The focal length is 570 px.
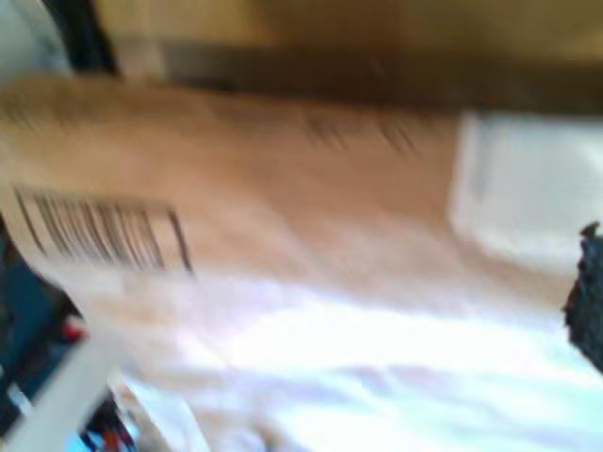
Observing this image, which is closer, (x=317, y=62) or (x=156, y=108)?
(x=156, y=108)

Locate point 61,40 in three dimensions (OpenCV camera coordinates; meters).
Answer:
(-0.119, -0.095, 0.291)

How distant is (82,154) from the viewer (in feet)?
0.69

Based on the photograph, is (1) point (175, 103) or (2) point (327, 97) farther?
(2) point (327, 97)

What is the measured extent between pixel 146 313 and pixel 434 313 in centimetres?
14.1

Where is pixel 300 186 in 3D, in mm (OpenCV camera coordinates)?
(0, -14, 189)

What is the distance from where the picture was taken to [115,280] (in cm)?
25.8

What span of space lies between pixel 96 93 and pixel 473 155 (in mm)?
137

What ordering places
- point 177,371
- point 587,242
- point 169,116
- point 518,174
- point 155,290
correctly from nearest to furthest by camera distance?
1. point 587,242
2. point 518,174
3. point 169,116
4. point 155,290
5. point 177,371

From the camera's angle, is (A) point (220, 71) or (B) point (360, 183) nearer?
(B) point (360, 183)

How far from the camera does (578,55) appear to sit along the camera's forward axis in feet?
0.72

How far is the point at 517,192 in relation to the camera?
6.73 inches

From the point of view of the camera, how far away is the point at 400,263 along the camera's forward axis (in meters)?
0.20

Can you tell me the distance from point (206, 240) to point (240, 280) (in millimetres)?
24

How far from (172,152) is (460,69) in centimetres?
12.5

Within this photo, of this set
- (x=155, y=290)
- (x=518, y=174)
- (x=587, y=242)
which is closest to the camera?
(x=587, y=242)

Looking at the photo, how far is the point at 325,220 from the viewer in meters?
0.19

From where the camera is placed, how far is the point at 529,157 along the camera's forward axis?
6.58 inches

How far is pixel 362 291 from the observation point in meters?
0.21

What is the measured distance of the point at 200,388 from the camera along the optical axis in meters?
0.35

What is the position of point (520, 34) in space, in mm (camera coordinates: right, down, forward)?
(85, -75, 223)

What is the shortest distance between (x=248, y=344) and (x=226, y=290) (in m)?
0.05

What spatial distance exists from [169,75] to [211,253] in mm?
121
